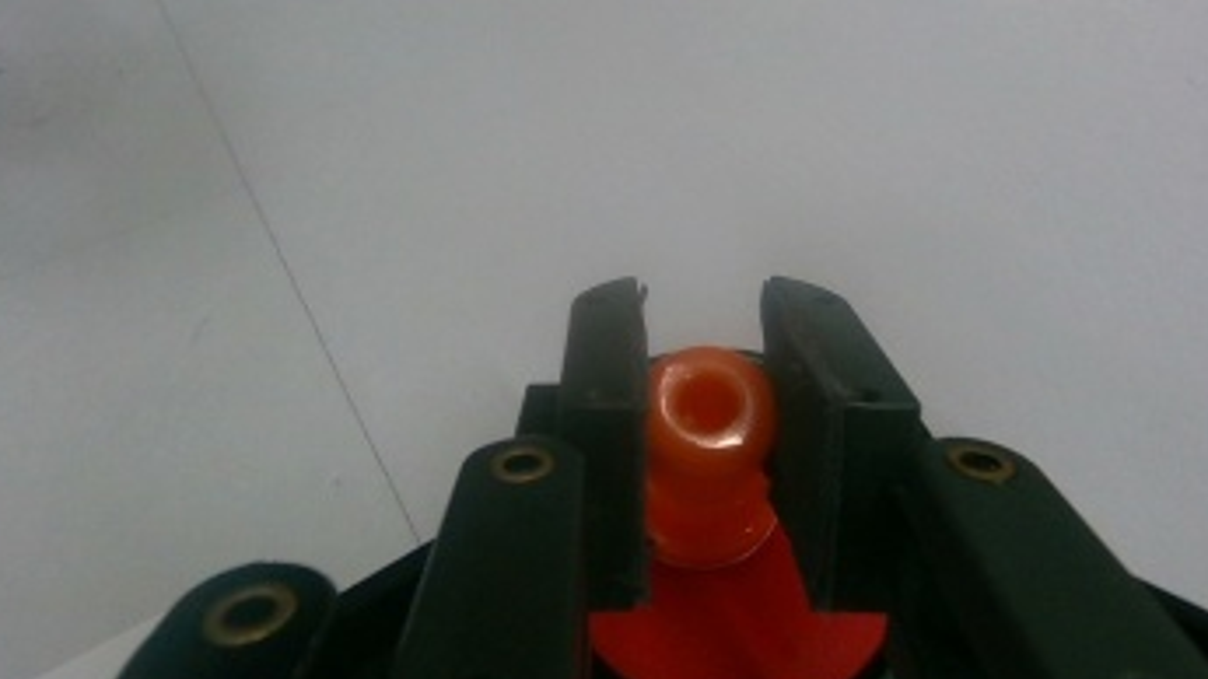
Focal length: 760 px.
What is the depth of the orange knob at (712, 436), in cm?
9.5
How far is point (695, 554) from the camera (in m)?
0.096
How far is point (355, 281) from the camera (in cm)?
17.1
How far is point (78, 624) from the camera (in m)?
0.124
